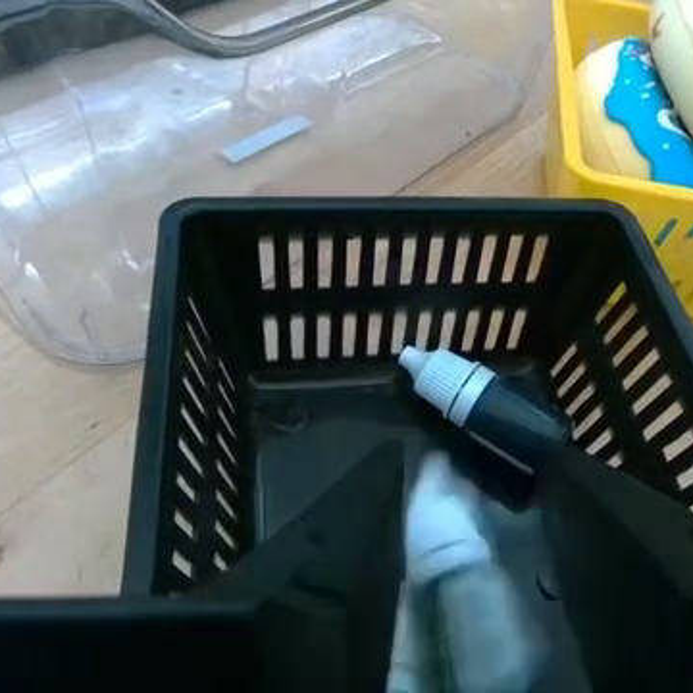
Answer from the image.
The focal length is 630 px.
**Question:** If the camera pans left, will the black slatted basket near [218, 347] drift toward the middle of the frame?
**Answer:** yes

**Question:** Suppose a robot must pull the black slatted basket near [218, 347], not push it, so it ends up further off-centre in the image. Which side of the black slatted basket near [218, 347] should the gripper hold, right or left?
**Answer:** left

